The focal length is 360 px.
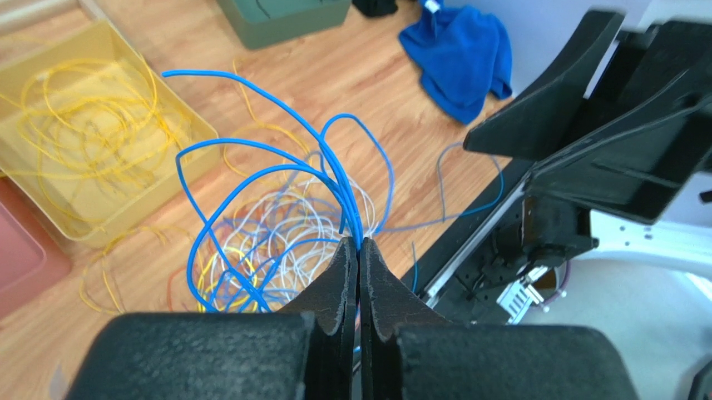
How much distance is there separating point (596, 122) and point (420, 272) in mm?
329

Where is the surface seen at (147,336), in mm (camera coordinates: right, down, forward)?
(-19, 12, 32)

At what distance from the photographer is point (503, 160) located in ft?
2.006

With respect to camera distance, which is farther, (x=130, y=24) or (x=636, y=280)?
(x=636, y=280)

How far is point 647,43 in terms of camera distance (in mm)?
208

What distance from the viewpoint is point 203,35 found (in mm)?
520

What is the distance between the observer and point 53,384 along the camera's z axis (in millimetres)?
355

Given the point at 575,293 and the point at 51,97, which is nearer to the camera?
the point at 51,97

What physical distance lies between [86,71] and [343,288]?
0.525 meters

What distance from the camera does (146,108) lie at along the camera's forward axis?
463 mm

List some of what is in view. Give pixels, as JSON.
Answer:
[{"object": "blue cable", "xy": [270, 150]}]

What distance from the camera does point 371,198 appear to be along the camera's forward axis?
0.518 metres

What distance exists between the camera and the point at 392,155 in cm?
55.0

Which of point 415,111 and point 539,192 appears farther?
point 415,111

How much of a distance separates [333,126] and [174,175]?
23.1cm

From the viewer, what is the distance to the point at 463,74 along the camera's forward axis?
593mm

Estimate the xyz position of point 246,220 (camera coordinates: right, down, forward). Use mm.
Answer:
(-144, 21, 451)

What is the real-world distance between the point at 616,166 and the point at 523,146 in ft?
0.207
